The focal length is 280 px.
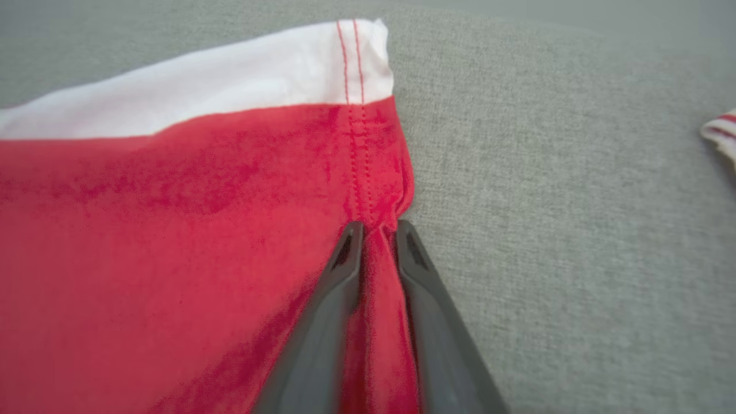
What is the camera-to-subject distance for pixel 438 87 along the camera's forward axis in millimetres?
114

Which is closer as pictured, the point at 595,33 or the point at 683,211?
the point at 683,211

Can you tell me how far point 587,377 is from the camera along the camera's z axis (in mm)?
73

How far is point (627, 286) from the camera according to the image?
82 millimetres

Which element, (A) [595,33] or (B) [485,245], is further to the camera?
(A) [595,33]

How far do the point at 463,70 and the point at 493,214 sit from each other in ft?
0.214

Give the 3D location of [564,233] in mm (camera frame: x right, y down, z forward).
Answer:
(62, 9, 89)

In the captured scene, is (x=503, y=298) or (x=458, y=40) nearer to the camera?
(x=503, y=298)

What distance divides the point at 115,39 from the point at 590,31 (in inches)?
8.92

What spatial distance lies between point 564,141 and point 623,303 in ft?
0.187

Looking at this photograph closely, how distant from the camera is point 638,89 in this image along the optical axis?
11.4 centimetres

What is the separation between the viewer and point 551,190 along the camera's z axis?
9.5 centimetres

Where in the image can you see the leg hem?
[368,154]

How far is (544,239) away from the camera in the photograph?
8.8cm

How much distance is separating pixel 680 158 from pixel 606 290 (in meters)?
0.065

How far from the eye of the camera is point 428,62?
120 millimetres

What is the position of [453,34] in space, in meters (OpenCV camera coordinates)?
(0.040, -0.079, 0.129)

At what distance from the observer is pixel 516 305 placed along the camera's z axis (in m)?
0.080
